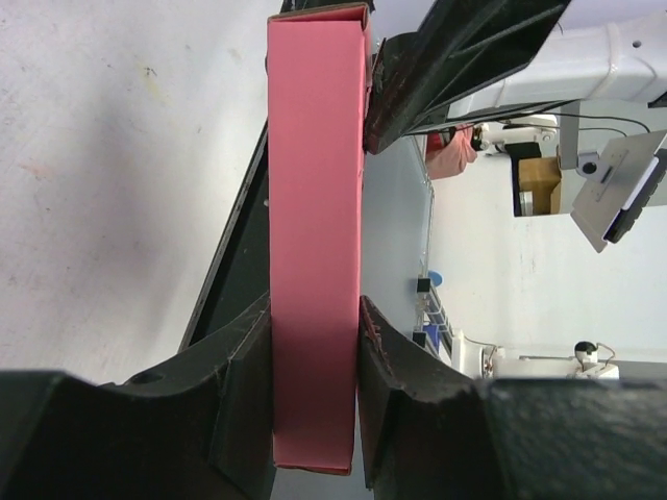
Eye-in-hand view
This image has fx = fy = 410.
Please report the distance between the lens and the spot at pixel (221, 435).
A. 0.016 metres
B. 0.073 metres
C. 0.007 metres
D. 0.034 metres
B

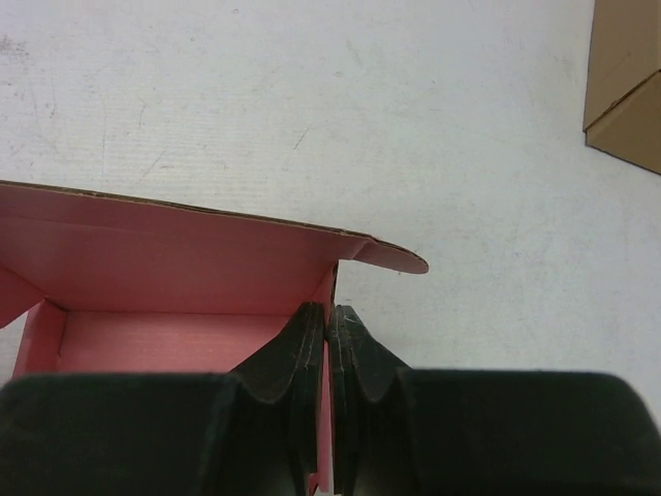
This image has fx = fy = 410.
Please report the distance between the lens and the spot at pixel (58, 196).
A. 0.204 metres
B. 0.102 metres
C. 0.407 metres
B

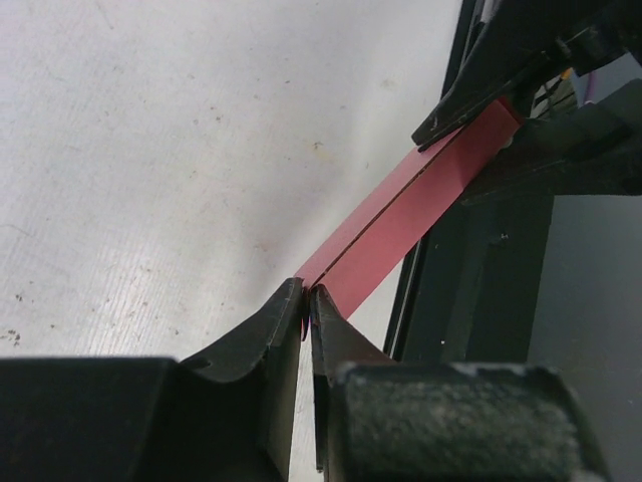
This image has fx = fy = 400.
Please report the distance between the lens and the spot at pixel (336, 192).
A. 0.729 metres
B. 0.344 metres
B

